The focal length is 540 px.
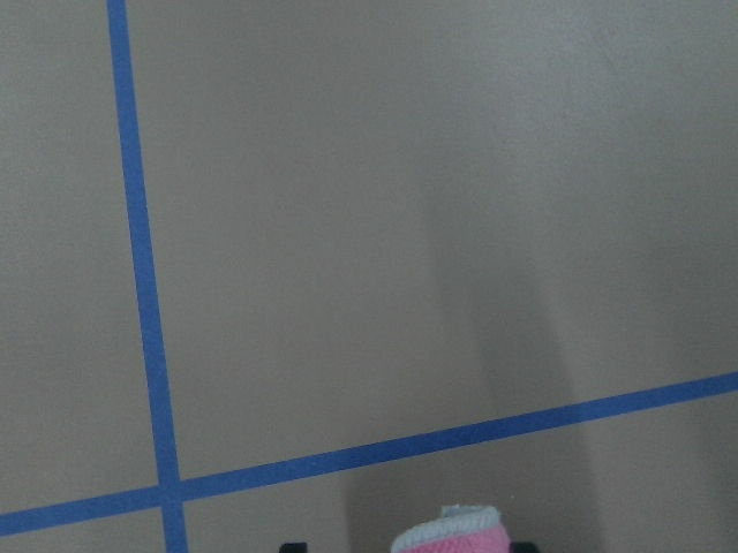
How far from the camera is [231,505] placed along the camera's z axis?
26.3cm

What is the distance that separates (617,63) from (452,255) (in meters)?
0.16

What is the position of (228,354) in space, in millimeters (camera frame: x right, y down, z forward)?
(-72, 38, 275)

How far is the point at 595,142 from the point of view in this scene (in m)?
0.31

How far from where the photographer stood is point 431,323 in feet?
0.94

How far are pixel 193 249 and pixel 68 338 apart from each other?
75 millimetres

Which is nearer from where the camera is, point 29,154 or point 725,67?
point 29,154

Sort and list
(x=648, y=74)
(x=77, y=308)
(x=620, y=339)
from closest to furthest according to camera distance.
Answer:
(x=77, y=308)
(x=620, y=339)
(x=648, y=74)

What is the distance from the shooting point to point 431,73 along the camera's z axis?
0.31 m

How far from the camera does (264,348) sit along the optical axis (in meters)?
0.28

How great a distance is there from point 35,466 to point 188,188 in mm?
156

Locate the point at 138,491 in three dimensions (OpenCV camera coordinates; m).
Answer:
(-0.112, 0.103, 0.260)

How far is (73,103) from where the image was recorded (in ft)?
0.95

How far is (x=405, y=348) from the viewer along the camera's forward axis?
0.28 meters

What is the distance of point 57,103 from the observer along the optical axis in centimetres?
28.8

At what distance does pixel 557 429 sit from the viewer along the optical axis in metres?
0.28

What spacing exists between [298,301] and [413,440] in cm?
9.4

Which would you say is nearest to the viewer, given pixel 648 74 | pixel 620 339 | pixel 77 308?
pixel 77 308

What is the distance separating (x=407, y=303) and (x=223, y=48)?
177 mm

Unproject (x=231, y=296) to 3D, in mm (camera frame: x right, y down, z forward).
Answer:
(-72, 9, 280)

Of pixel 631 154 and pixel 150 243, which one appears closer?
pixel 150 243

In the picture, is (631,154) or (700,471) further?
(631,154)

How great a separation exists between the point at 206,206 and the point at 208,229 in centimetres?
1.3
